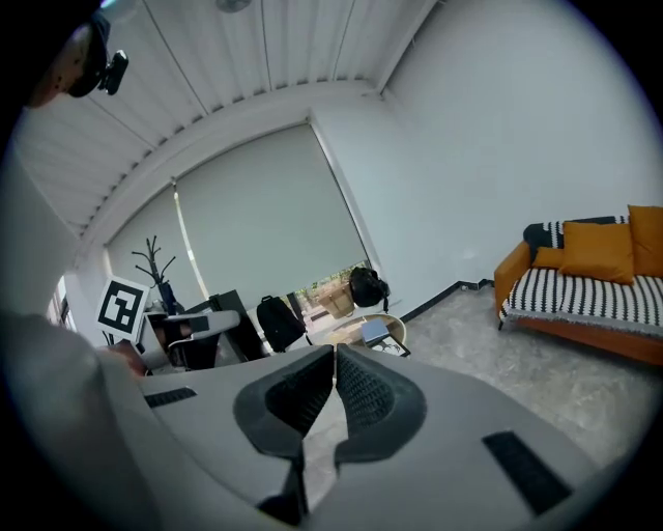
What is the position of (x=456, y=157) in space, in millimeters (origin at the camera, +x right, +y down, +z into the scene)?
(1210, -1094, 1154)

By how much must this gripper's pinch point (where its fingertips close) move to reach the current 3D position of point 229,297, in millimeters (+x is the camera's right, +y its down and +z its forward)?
(-841, 195, 999)

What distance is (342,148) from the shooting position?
137.5 centimetres

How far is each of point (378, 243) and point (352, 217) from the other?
0.413 meters

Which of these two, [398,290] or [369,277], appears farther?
[398,290]

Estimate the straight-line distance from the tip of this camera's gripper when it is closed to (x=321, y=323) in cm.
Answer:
155.2

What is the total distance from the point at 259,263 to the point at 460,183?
87.99 inches

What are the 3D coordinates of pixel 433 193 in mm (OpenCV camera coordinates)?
(1142, -849, 1567)

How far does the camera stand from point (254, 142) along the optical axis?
141.1 cm

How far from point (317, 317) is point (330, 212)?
115.9 centimetres

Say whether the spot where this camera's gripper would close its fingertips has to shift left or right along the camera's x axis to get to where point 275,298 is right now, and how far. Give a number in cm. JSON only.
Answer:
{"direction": "left", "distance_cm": 58.7}

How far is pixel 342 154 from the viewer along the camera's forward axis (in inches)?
54.27

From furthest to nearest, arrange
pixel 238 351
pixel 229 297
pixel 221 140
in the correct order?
pixel 221 140, pixel 229 297, pixel 238 351

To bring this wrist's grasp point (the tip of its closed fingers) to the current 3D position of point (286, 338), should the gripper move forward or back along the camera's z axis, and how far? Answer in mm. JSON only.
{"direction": "forward", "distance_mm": 1236}

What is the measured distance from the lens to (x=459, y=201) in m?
1.368

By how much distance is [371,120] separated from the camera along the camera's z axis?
55.54 inches

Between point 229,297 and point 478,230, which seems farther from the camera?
point 478,230

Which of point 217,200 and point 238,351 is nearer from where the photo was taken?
point 238,351

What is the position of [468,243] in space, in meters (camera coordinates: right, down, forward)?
(1.508, -0.260, 1.460)

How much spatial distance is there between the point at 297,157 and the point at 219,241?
4.064 ft

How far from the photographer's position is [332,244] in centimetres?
162.0

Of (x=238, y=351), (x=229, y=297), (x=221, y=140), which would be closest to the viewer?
(x=238, y=351)

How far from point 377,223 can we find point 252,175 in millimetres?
1414

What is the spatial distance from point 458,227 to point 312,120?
6.866 feet

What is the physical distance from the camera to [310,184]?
1551 millimetres

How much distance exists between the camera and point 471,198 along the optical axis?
1221mm

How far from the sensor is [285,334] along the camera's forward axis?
1349 millimetres
